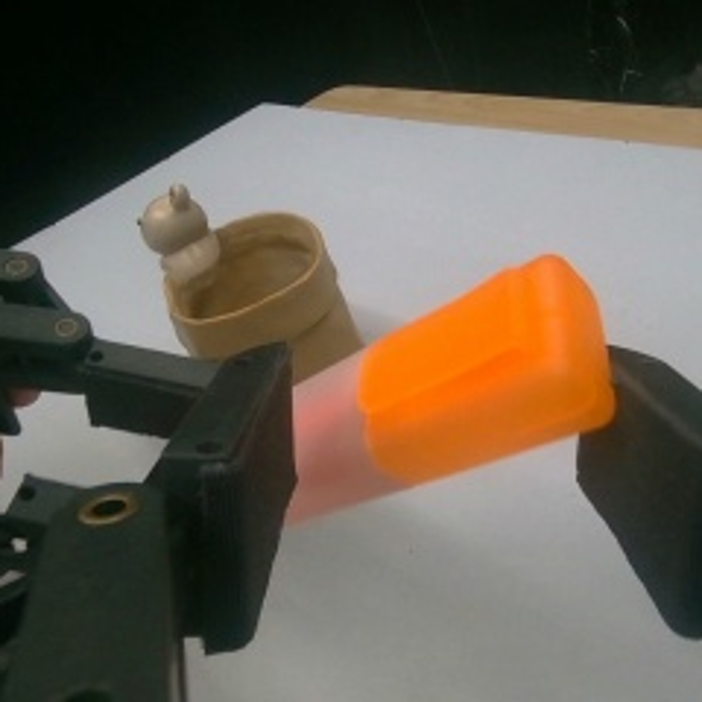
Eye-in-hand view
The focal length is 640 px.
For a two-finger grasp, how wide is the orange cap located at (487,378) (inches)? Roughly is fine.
1 in
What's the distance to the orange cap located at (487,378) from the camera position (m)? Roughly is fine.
0.08 m
